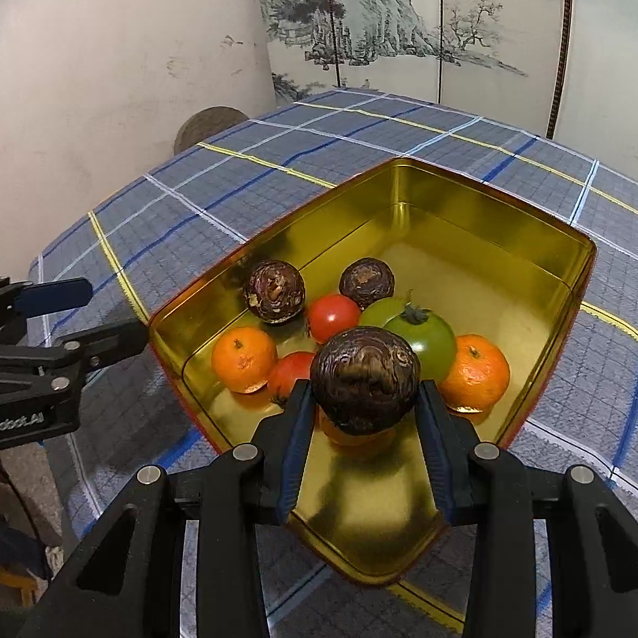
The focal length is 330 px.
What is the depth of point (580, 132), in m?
0.593
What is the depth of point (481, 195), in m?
0.230
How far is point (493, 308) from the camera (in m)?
0.210
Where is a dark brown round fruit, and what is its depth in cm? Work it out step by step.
Pixel: (365, 375)
Edges: (322, 408), (410, 348)
Size in pixels = sqrt((410 - 322)^2 + (408 - 348)^2) = 107 px
True size ≈ 3.7 cm
Depth = focal length * true size / size in pixels = 330 * 3.7 / 107 = 11.4 cm
